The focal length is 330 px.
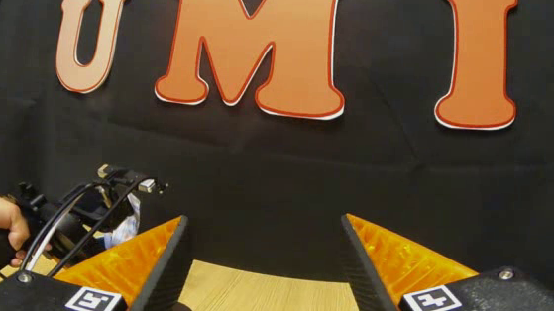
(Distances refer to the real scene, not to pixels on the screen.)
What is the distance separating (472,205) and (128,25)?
0.798 meters

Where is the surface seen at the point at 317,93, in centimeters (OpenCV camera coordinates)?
(6.6, -11.1, 49.8)

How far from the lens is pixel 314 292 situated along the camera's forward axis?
1.890ft

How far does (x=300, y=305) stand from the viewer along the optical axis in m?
0.529

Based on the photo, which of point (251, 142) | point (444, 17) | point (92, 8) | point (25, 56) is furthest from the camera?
point (25, 56)

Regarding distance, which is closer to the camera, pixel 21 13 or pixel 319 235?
pixel 319 235

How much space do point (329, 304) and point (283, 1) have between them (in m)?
0.629

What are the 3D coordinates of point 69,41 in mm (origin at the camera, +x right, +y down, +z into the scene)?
(-546, -306, 650)

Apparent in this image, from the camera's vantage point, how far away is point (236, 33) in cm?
51.7

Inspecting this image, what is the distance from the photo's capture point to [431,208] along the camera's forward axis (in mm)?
499

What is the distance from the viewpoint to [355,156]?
51.0 cm

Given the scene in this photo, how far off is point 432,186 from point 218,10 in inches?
20.51

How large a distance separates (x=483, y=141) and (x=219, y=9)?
0.537 meters

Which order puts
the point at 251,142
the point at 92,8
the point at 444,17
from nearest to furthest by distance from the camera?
the point at 444,17 < the point at 251,142 < the point at 92,8

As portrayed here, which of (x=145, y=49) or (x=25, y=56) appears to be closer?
(x=145, y=49)

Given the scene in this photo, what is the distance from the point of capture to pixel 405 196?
505mm

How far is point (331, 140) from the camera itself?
1.681ft

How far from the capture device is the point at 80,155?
685mm

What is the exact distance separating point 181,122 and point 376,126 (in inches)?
13.81

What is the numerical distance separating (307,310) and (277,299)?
0.064 m

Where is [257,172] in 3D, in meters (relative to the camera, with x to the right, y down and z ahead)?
(-0.034, 0.036, 0.563)

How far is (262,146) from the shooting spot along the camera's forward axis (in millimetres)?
548
